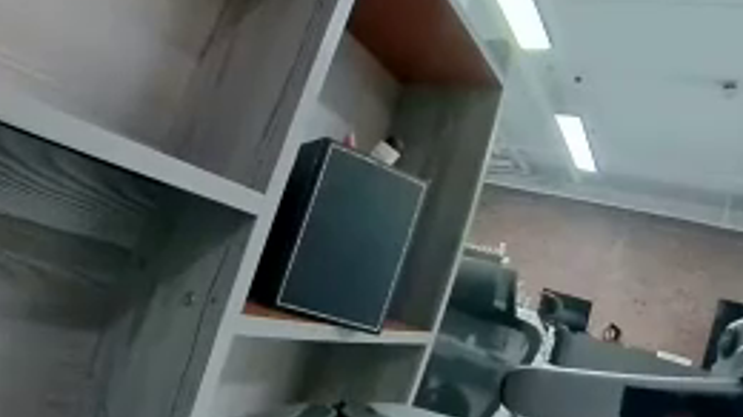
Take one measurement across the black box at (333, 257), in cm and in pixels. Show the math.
Physical size ≈ 11.5 cm
Opposite edges: (313, 319), (367, 156)
Size in the image = √((367 − 313)² + (319 − 156)²) = 172 px
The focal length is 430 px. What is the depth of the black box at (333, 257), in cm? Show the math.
Depth = focal length × physical size ÷ size in the image = 430 × 11.5 ÷ 172 = 28.8 cm
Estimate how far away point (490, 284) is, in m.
1.311
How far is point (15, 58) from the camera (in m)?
0.224
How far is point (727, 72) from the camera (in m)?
2.152
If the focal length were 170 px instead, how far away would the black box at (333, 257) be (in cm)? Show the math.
Depth = focal length × physical size ÷ size in the image = 170 × 11.5 ÷ 172 = 11.4 cm
